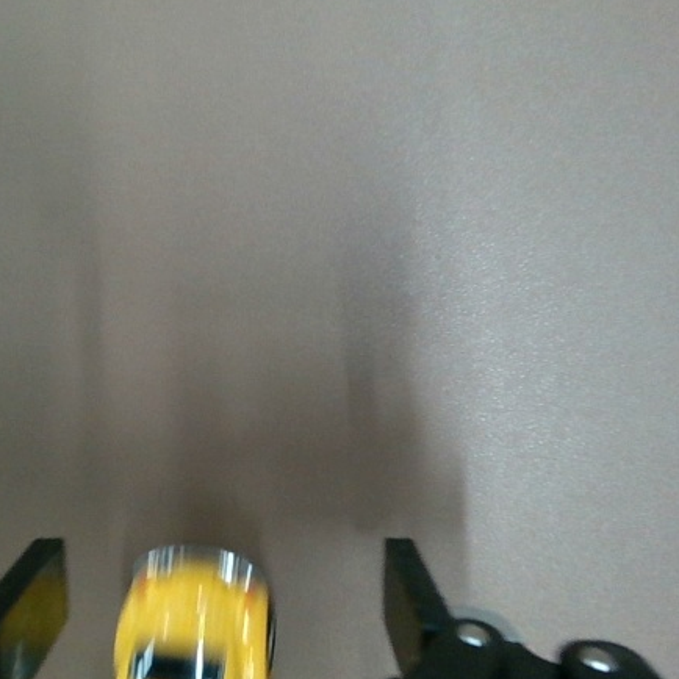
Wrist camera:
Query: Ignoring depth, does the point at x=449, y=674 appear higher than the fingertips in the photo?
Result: no
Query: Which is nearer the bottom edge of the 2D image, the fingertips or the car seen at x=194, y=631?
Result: the car seen at x=194, y=631
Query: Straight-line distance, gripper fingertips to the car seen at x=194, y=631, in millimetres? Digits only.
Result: 22
